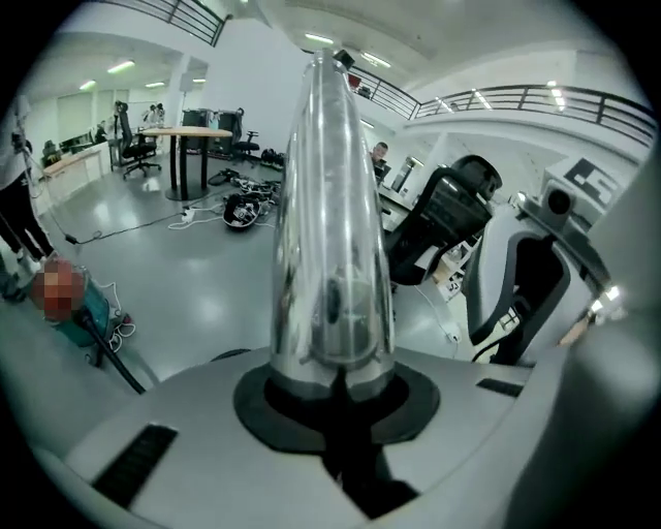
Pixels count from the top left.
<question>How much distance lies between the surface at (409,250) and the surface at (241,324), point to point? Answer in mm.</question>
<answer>Straight line: 1075 millimetres.</answer>
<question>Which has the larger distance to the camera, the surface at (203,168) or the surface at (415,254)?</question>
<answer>The surface at (203,168) sits farther back.</answer>
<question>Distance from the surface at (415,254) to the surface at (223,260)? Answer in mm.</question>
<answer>Roughly 1316 millimetres.</answer>
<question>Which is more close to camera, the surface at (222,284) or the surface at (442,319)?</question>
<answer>I'd say the surface at (222,284).</answer>
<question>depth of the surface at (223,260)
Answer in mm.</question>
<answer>Around 1029 millimetres.</answer>
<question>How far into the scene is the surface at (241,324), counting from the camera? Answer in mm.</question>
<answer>Maybe 780 millimetres.</answer>
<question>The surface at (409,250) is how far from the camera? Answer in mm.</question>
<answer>I'd say 874 millimetres.</answer>
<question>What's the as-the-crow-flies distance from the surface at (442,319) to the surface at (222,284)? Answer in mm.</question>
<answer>About 2178 millimetres.</answer>
